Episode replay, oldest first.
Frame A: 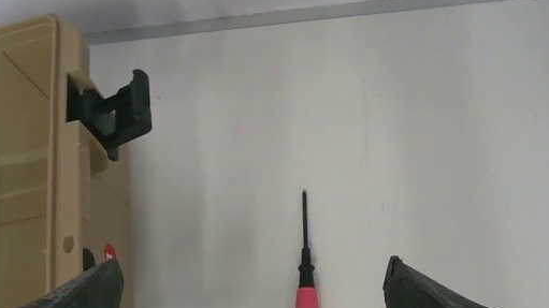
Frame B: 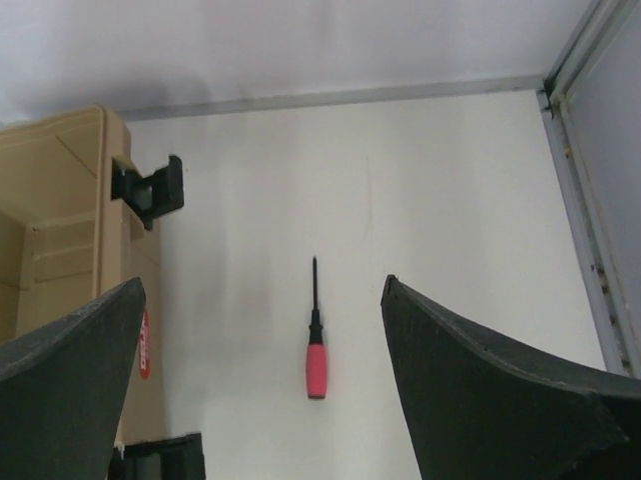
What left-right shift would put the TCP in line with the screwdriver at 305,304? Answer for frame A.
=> 0.047 metres to the right
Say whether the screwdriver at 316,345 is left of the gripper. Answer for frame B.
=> No
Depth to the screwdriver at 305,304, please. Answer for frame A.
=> 0.433 metres
